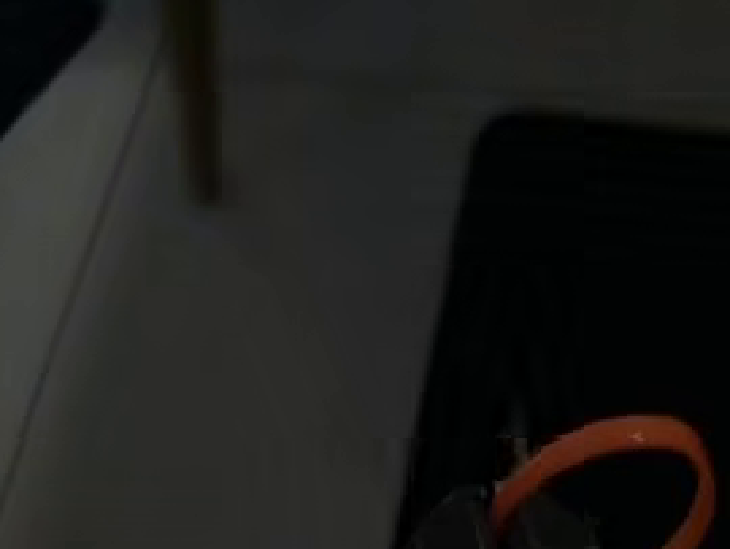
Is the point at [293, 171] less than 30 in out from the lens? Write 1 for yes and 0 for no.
0
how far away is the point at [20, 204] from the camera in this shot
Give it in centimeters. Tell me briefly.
The point at [20, 204] sits 97.9 cm from the camera.
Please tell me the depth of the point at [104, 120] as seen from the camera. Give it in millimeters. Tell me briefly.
The camera sees the point at [104, 120] at a depth of 1008 mm.
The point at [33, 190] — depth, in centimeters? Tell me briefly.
From the viewpoint of this photo, the point at [33, 190] is 98.3 cm away.
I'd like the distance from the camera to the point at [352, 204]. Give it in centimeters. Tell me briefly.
Relative to the camera, the point at [352, 204] sits at a depth of 92.0 cm.
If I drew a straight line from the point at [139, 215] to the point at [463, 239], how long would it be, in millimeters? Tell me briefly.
The point at [139, 215] and the point at [463, 239] sit about 279 mm from each other.
